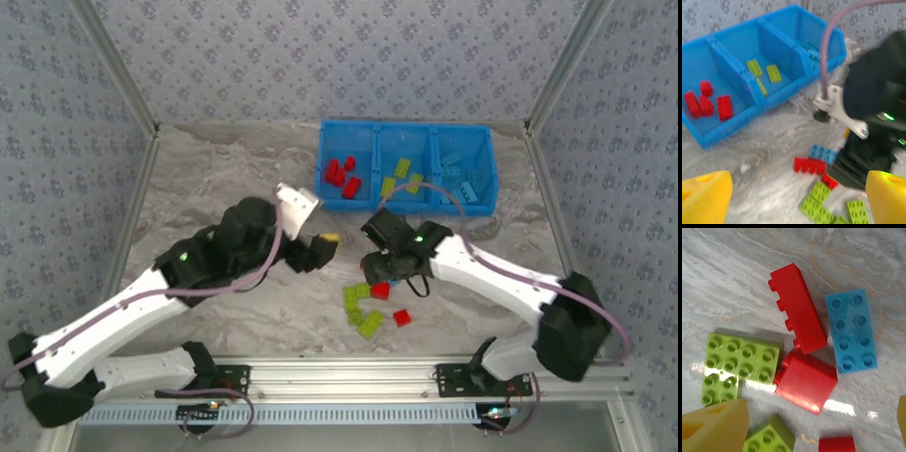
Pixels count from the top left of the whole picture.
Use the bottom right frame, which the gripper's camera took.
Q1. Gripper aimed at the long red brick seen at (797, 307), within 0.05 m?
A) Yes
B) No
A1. A)

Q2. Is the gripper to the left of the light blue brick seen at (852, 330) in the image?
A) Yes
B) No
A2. A)

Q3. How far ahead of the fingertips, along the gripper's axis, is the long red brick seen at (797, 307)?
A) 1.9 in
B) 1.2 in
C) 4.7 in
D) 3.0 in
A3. D)

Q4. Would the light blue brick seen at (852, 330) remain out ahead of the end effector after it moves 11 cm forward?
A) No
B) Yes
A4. A)

